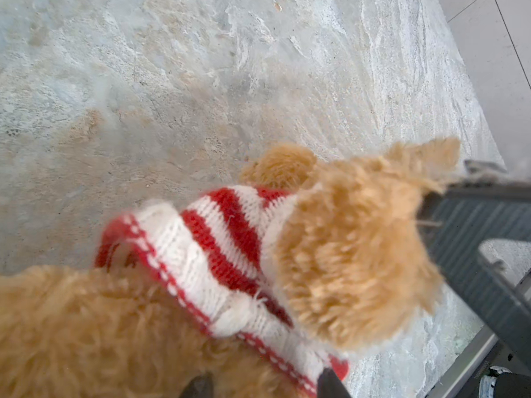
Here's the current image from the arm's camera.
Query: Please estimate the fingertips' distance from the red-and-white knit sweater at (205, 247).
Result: About 45 millimeters
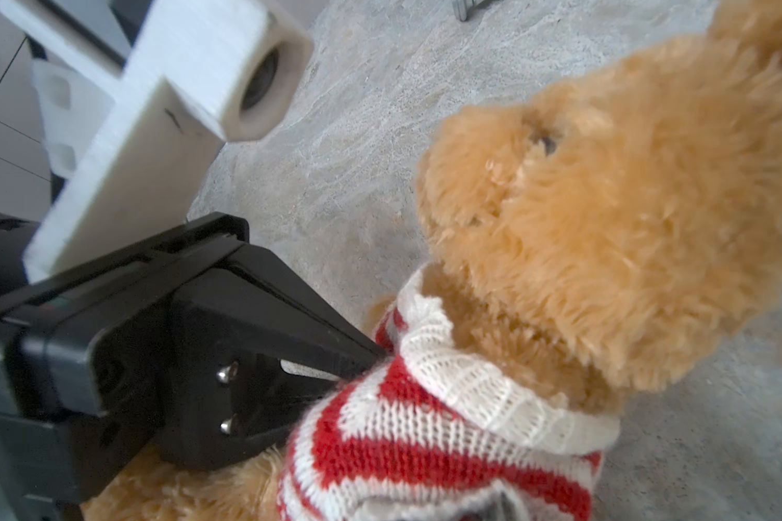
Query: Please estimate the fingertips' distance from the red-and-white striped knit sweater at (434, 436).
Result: About 28 millimeters
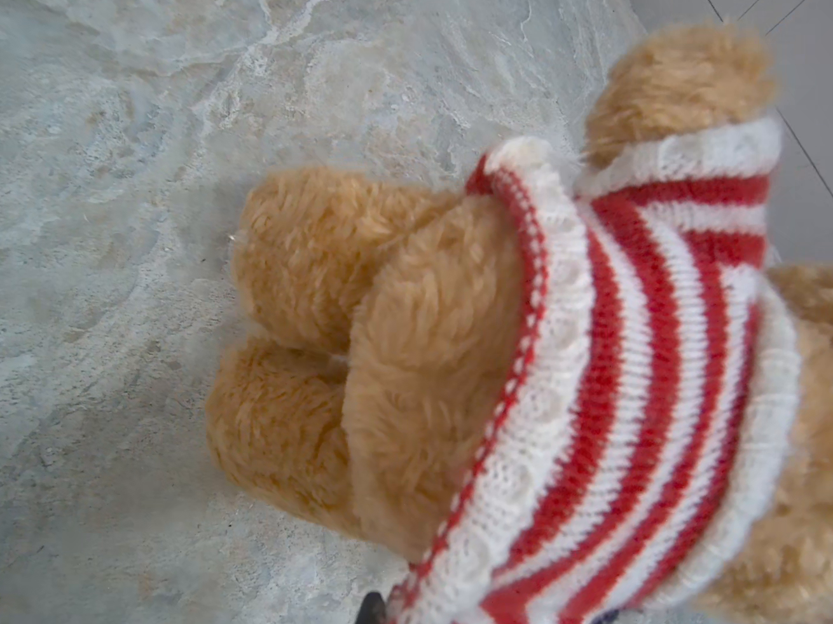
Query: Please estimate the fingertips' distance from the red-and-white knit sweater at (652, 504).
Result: About 60 millimeters
